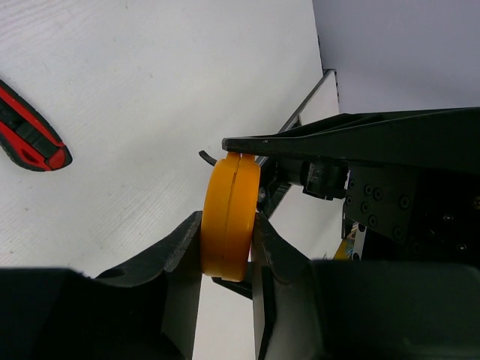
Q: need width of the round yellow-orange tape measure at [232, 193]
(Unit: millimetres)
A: Just about 21 millimetres.
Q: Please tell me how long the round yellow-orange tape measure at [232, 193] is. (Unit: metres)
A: It's 0.057 metres long.
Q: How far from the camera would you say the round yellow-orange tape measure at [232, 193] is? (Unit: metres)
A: The depth is 0.125 metres.
